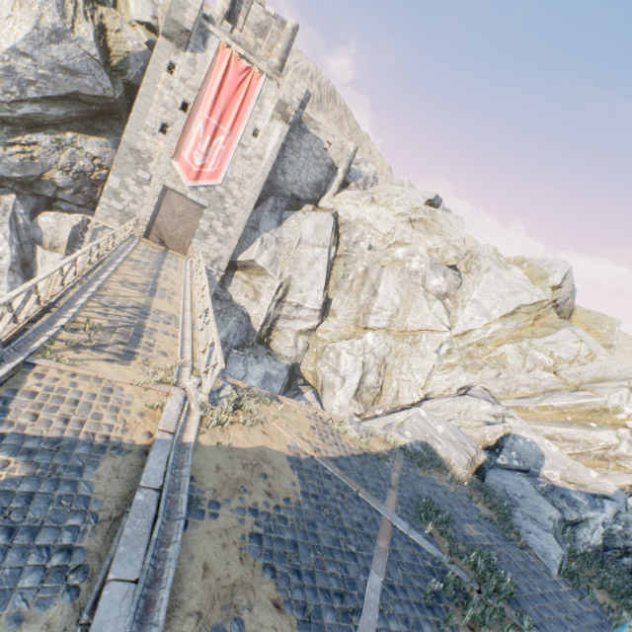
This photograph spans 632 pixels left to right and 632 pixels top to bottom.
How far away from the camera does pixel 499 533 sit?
9.37 meters

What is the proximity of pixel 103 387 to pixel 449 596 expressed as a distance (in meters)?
8.48

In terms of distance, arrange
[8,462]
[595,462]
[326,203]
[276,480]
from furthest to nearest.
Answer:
1. [326,203]
2. [595,462]
3. [276,480]
4. [8,462]

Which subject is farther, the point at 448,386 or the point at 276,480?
the point at 448,386

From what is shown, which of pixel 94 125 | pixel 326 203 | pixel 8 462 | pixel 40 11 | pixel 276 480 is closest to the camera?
pixel 8 462

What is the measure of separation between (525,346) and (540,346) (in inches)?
34.5

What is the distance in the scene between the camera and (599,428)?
1424 cm

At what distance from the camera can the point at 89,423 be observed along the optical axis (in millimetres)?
6238

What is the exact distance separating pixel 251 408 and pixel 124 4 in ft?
91.4

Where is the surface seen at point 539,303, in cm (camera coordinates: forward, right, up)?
(2189, 1549, 86)

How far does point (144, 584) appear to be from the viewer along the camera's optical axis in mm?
4047

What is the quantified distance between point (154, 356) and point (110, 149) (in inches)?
775

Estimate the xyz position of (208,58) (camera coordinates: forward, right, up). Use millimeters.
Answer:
(20094, -6813, 16358)

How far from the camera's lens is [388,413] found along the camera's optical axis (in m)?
18.8

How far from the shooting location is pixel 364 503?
7730 millimetres

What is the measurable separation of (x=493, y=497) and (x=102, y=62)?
3018 centimetres

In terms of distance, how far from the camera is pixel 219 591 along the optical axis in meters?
4.47

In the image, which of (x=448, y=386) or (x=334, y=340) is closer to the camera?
(x=448, y=386)

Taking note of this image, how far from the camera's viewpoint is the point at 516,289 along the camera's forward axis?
2234 centimetres

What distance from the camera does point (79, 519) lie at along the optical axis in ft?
16.1

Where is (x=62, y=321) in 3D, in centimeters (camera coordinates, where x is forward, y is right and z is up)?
(830, -665, -14)

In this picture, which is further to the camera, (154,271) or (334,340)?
(334,340)

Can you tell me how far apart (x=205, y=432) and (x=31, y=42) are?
78.3ft
